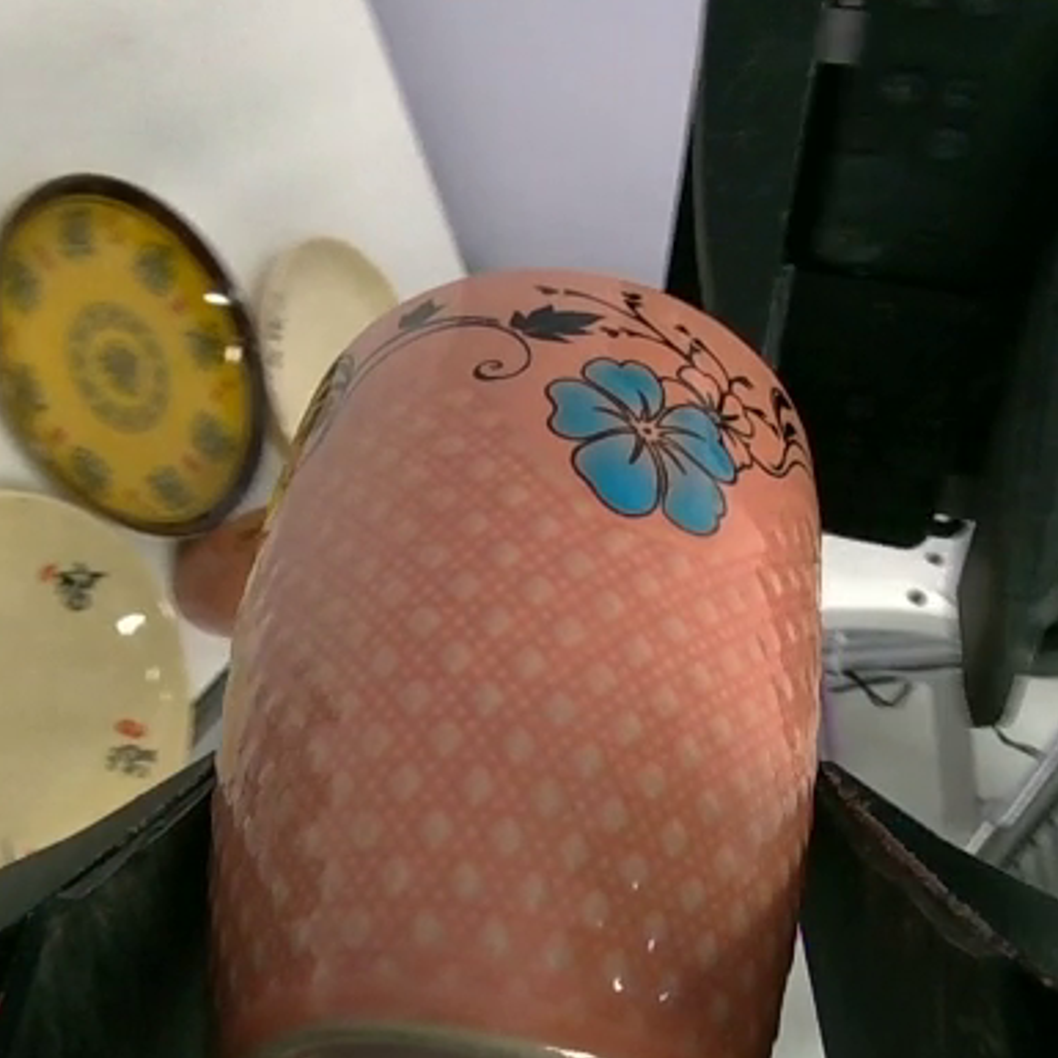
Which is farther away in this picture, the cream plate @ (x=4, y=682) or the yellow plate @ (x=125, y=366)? The yellow plate, I'd say.
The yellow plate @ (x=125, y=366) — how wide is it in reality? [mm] My estimate is 145 mm.
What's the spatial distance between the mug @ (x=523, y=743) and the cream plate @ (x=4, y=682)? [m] Somewhere around 0.362 m.
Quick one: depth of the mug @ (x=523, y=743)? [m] About 0.098 m.
